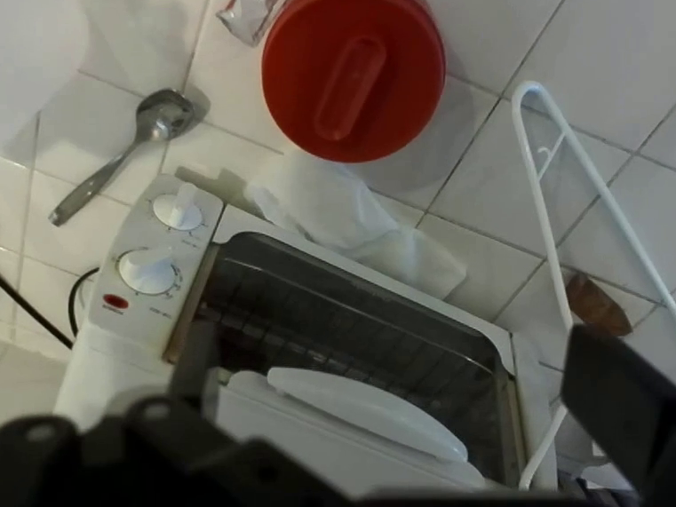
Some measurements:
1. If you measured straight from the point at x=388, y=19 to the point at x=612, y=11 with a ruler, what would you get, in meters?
Around 0.16 meters
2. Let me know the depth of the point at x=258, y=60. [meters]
Around 0.49 meters
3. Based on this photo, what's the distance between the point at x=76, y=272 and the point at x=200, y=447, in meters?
Around 0.60 meters
